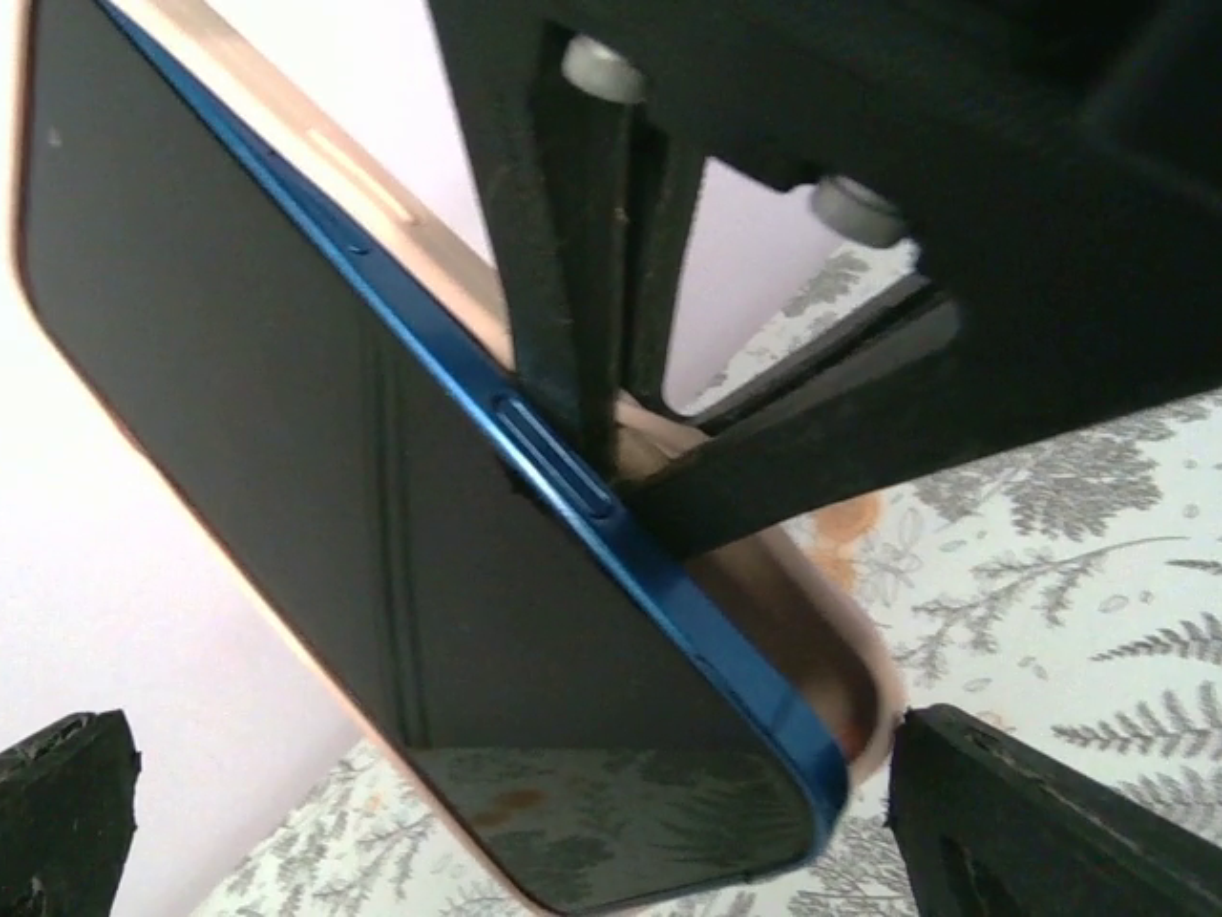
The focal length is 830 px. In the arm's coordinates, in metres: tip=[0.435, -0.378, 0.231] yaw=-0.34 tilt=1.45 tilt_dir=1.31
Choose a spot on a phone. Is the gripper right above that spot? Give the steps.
Phone: pixel (594, 707)
Spot straight below the gripper: (648, 880)
Error right in the picture ~ 0.009 m (as if seen from straight overhead; perspective puts the point's pixel left of the landing spot)
Error up in the picture ~ 0.007 m
Picture right, in the arm's axes = (cos(yaw), sin(yaw)) = (cos(-0.34), sin(-0.34)) = (0.943, -0.333)
Picture up, in the arm's axes = (-sin(yaw), cos(yaw)) = (0.333, 0.943)
Move = error right * picture right + error up * picture up = 0.009 * (0.943, -0.333) + 0.007 * (0.333, 0.943) = (0.011, 0.004) m
New position = tip + move = (0.435, -0.378) + (0.011, 0.004) = (0.446, -0.374) m
Distance to move = sqrt(0.011**2 + 0.004**2) = 0.012 m
Lined up (within 0.02 m)? 0.012 < 0.02, so yes
